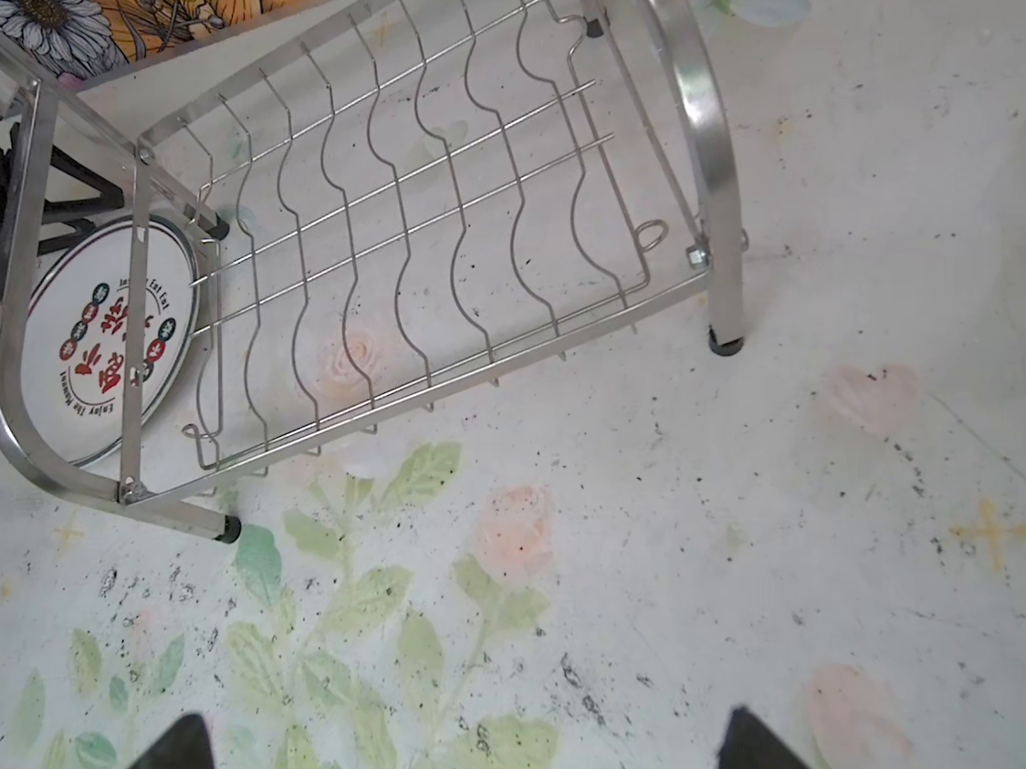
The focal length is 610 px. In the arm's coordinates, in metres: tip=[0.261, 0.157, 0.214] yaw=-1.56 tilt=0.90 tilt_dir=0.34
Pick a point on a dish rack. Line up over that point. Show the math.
Dish rack: pixel (423, 192)
Where the gripper would land: (644, 680)
Offset right in the picture ≈ -0.115 m
Offset up in the picture ≈ 0.273 m
Picture right, in the arm's axes = (cos(yaw), sin(yaw)) = (cos(-1.56), sin(-1.56)) = (0.011, -1.000)
Picture up, in the arm's axes = (-sin(yaw), cos(yaw)) = (1.000, 0.011)
Move = offset right × picture right + offset up × picture up = -0.115 × (0.011, -1.000) + 0.273 × (1.000, 0.011) = (0.272, 0.118) m
Target = tip + move = (0.261, 0.157) + (0.272, 0.118) = (0.533, 0.275) m
Distance to move = √(0.272² + 0.118²) = 0.296 m
Lined up before moving (within 0.02 m)? 0.296 ≥ 0.02, so no
